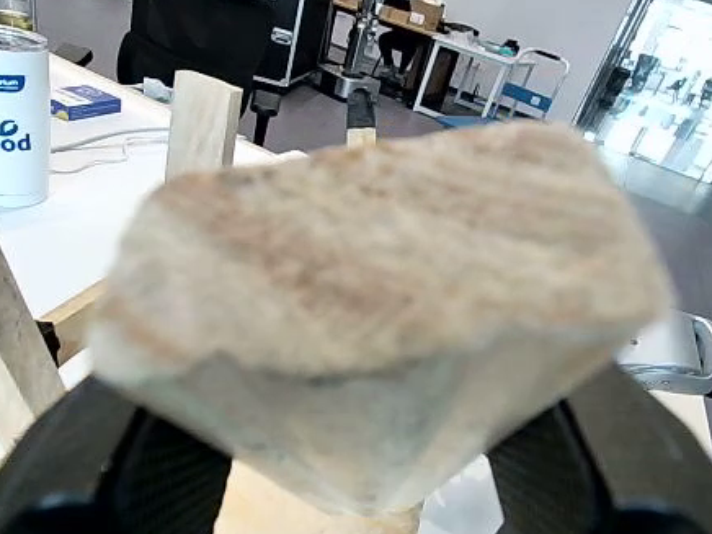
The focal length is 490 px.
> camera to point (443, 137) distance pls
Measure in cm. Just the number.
6.1
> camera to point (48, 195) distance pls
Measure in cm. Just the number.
56.6
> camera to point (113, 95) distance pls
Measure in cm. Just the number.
82.0
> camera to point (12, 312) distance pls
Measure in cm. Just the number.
17.4
